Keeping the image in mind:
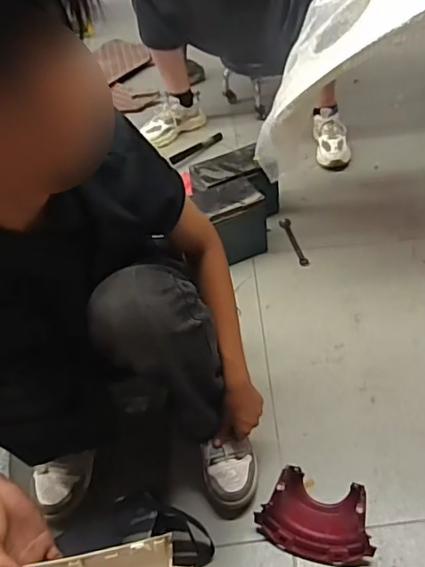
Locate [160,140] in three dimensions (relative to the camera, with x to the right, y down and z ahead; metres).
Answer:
(-0.182, -0.524, 2.057)

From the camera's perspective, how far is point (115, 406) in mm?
1112

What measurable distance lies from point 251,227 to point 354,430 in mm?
621

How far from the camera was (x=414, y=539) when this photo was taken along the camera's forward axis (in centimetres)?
86.4

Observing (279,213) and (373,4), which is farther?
(279,213)

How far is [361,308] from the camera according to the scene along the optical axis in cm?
132.1

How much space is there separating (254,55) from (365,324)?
1135mm

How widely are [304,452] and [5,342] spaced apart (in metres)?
0.624

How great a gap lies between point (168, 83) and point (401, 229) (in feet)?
3.323

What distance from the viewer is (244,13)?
73.51 inches

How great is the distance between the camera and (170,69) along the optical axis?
1.982 meters

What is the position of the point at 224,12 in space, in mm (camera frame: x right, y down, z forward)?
(52, -903, 1892)

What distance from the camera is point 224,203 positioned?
1.441 meters

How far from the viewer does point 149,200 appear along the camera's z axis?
695 millimetres

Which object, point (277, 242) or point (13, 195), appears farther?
point (277, 242)

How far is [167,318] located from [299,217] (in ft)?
3.560

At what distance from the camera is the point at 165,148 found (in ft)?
6.830

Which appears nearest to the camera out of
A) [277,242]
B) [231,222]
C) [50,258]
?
[50,258]

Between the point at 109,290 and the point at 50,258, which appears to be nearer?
the point at 109,290

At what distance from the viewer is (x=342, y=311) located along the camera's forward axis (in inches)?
52.07

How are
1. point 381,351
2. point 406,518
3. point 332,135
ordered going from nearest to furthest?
point 406,518 → point 381,351 → point 332,135

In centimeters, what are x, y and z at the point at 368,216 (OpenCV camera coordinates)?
(49.7, -21.0, 162.8)

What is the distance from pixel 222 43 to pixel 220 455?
1521mm
